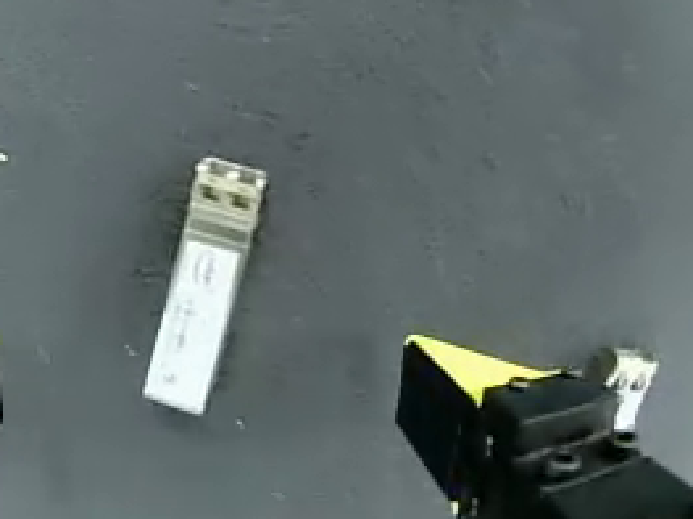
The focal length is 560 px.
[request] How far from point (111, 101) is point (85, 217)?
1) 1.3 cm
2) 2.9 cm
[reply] 2)
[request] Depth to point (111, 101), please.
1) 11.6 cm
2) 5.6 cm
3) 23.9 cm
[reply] 1)
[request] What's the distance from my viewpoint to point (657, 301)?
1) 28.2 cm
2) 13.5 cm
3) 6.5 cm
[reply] 2)
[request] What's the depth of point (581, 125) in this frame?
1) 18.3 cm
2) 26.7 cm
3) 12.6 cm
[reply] 3)
